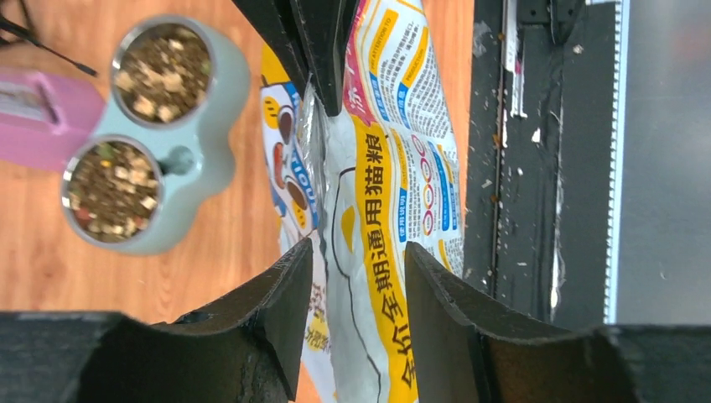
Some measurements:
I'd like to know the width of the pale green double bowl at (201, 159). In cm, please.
roughly 16.3 centimetres

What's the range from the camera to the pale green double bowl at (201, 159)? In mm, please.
roughly 409 millimetres

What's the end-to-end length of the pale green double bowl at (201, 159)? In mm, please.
roughly 282 millimetres

